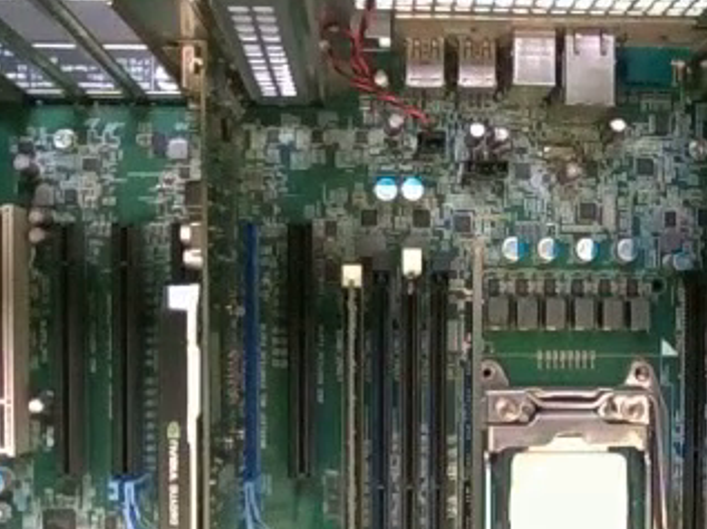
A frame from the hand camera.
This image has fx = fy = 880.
Is the separation between the CPU socket seen at (572, 496) and the camera under 100 millimeters? -> no
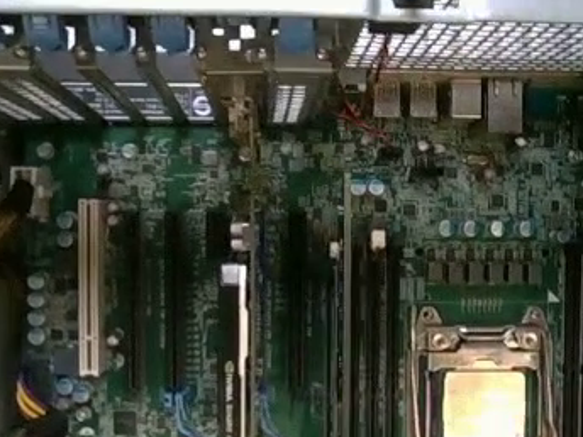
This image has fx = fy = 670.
Is the separation between the motherboard seen at (517, 210) and the camera under 480 millimeters? -> yes
